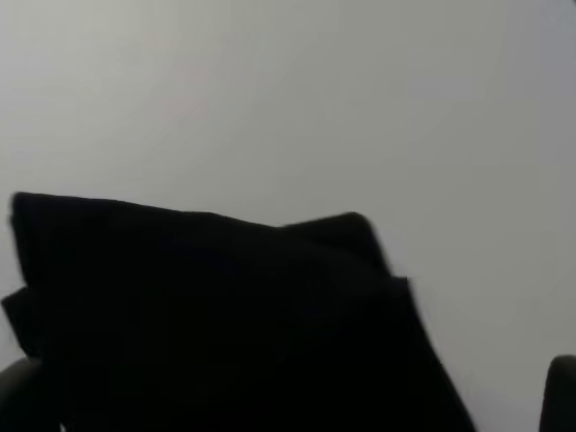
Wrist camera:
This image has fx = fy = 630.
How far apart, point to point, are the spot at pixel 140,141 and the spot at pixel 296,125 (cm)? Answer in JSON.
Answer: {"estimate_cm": 8.0}
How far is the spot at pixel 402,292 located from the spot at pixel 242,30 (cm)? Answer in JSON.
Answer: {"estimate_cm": 16.0}
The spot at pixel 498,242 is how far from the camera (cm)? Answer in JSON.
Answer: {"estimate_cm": 33.1}
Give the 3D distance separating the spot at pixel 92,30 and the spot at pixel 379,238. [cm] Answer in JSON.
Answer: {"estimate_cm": 18.3}
